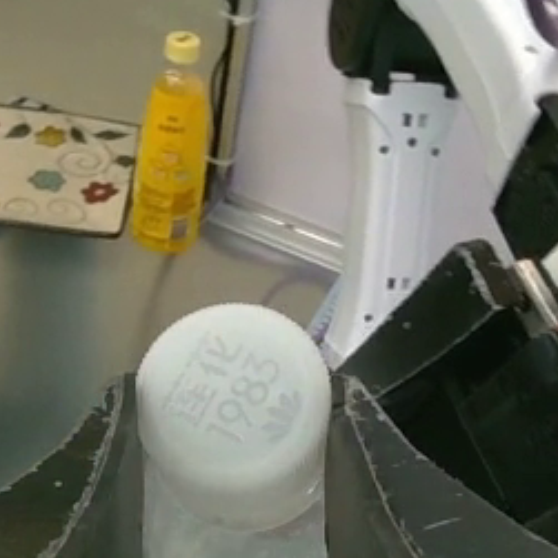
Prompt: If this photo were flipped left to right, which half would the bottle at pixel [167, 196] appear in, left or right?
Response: right

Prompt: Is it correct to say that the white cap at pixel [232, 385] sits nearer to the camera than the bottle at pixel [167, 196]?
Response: yes

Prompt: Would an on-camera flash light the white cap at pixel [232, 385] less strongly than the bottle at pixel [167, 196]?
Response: no

